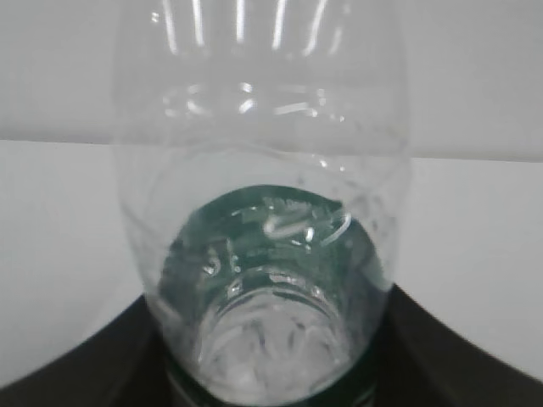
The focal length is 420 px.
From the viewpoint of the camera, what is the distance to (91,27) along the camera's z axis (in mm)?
464

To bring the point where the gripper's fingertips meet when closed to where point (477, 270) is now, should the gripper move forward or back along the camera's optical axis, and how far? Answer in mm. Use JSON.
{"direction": "forward", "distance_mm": 189}

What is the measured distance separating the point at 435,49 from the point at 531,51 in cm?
8.4

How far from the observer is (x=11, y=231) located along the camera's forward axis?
1.285 feet

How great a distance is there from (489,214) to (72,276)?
0.355 m

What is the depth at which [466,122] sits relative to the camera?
0.442 m

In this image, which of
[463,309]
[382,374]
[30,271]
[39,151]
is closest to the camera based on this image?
[382,374]

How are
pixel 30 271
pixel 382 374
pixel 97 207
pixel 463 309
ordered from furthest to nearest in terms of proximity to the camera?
pixel 97 207, pixel 30 271, pixel 463 309, pixel 382 374

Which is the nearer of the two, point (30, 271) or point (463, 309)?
point (463, 309)

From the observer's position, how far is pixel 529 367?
0.242 m

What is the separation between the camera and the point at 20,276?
1.108 feet

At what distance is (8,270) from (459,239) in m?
0.371

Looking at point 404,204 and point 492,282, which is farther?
point 404,204

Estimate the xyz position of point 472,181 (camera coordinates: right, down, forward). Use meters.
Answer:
(0.196, -0.006, 0.413)

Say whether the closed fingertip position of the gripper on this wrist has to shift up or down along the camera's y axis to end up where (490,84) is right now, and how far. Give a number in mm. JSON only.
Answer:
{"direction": "up", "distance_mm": 127}

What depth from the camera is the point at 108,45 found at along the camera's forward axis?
47.3 cm

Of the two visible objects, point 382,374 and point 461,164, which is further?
point 461,164

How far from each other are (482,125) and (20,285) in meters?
0.455

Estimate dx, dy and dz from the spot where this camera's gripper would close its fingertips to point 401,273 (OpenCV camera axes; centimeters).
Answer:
(9.7, 3.9, 19.2)

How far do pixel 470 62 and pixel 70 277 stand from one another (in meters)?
0.407

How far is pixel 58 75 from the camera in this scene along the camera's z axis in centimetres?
50.9

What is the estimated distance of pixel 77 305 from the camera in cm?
30.8

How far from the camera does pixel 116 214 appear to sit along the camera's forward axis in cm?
40.4

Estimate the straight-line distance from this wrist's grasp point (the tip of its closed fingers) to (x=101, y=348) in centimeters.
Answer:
5.5

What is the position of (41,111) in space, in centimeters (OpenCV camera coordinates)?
(-30.1, -10.0, 54.7)

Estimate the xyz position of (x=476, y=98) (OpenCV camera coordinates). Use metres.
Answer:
(0.205, -0.090, 0.424)

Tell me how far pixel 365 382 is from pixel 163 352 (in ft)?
0.165
